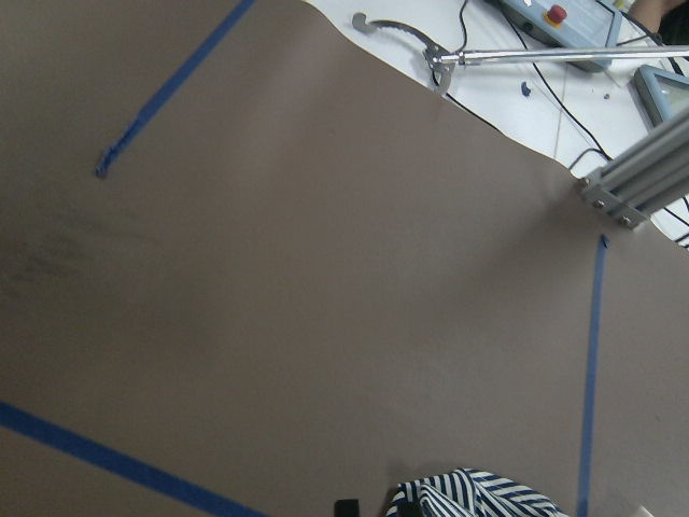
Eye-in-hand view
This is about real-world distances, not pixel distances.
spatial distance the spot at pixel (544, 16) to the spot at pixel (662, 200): 18.4 in.
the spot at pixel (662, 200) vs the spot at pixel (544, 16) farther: The spot at pixel (544, 16).
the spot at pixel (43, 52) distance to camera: 13.5 in.
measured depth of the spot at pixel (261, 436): 11.3 in.
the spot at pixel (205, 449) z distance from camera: 10.8 in.
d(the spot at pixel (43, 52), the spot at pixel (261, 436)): 11.7 in.
